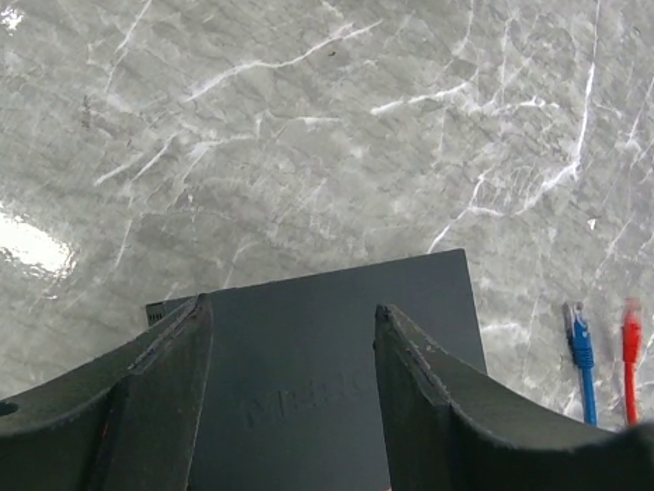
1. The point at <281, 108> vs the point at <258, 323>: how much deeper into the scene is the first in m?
With the point at <258, 323> set to zero depth, the point at <281, 108> sits at 0.050m.
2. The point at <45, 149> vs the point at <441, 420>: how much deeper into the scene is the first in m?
With the point at <441, 420> set to zero depth, the point at <45, 149> sits at 0.132m.
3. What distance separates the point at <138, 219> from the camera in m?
The point at <138, 219> is at a depth of 0.225m.
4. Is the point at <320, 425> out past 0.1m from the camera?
Yes.
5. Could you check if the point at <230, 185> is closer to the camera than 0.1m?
No.
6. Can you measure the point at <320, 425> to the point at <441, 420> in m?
The actual distance between the point at <320, 425> and the point at <441, 420> is close to 0.160m.
